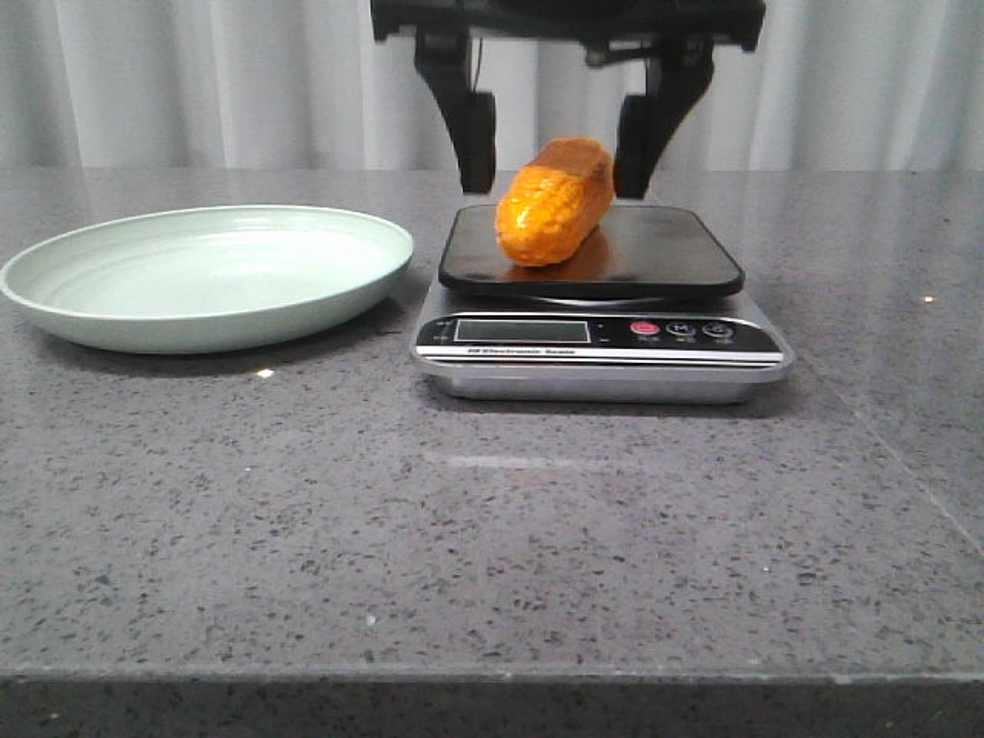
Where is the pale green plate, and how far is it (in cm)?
(126, 285), 42.5 cm
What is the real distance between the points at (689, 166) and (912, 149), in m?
0.215
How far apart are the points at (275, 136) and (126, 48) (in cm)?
16.2
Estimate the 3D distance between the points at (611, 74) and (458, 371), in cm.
60.2
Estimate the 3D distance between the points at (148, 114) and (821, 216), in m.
0.729
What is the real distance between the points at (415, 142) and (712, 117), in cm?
31.9
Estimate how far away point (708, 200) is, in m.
0.841
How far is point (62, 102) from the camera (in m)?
0.832
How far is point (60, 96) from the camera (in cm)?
83.0
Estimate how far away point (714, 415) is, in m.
0.288
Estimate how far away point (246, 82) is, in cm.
73.8
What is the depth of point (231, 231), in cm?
47.8
